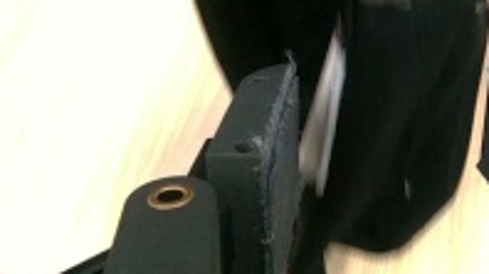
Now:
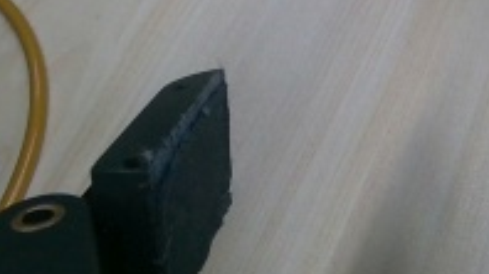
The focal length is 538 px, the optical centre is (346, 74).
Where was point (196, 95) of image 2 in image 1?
on the gripper
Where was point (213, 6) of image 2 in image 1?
out of view
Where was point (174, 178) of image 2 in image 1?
on the gripper
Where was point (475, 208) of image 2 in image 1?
out of view
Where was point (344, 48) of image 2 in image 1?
out of view
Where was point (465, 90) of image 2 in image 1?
out of view
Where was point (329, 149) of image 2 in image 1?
out of view
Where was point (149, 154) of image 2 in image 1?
on the gripper
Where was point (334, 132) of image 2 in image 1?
out of view
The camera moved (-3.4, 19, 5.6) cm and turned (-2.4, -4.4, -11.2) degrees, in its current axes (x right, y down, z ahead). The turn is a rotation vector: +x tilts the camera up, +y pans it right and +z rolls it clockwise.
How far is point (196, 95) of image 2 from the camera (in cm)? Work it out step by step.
In image 1: it moves with the camera, so can't triangulate
Estimated depth ≈ 9.1 cm
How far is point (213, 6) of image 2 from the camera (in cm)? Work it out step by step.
In image 1: out of view, so can't triangulate
Estimated depth ≈ 19.4 cm
